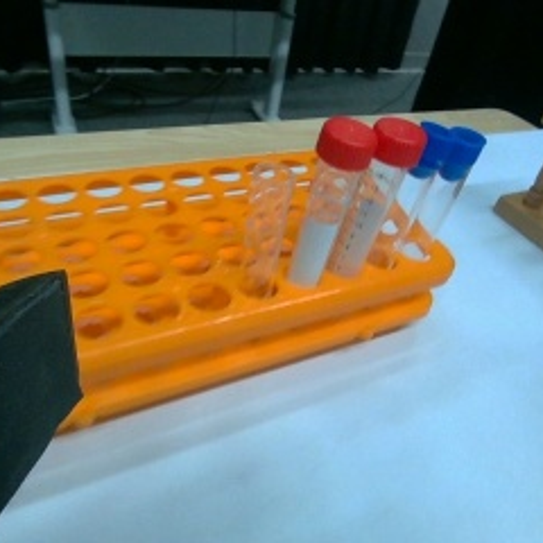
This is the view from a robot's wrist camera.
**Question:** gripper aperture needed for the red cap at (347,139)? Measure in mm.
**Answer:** 19 mm.

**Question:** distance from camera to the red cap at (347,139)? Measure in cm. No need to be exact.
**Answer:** 17 cm.

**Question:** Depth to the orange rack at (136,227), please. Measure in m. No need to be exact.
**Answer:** 0.23 m.

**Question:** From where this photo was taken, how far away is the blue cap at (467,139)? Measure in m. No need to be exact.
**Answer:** 0.21 m.

